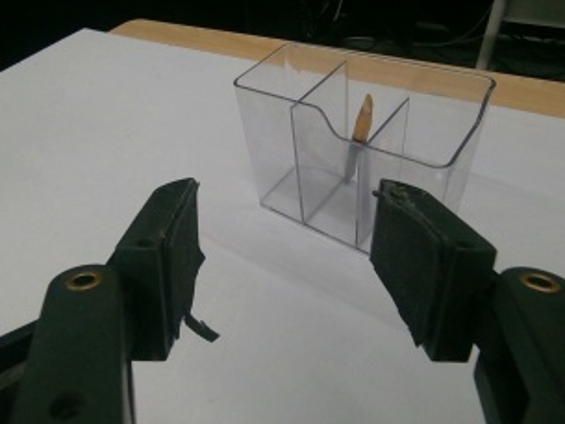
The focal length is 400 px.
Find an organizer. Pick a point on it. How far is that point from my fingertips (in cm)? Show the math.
Where the fingertips would meet: pixel (286, 225), depth ~ 11.2 cm
Organizer: pixel (308, 163), depth ~ 23.8 cm
Ahead = object depth - fingertip depth = 23.8 - 11.2 = 12.6 cm
Right of the fingertips ~ 2.3 cm
Down from the fingertips ~ -2.9 cm
Straight-line distance = sqrt(ahead**2 + right**2 + down**2) = sqrt(12.6**2 + 2.3**2 + (-2.9)**2) = 13.1 cm
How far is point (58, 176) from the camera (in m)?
0.372
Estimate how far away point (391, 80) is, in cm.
23.4
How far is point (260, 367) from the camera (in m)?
0.219
